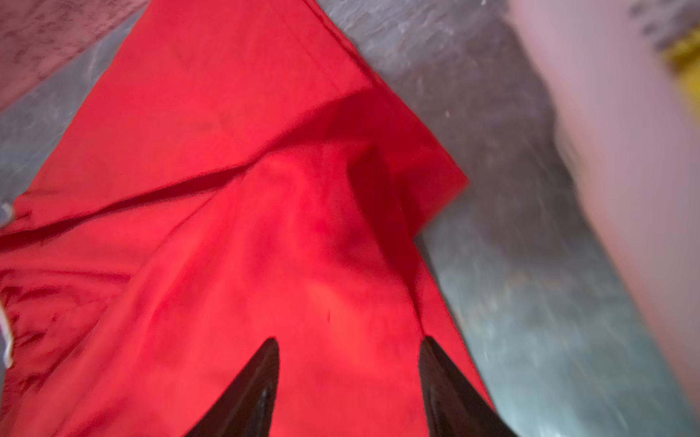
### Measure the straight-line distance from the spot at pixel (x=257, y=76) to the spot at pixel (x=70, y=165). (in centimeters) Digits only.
26.7

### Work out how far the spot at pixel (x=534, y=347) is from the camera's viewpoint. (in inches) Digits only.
4.9

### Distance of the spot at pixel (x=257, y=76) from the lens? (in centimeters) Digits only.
19.4

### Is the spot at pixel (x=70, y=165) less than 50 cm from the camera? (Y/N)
Y

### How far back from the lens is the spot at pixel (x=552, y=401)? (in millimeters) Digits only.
122

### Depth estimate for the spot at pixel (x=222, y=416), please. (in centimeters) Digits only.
6.2

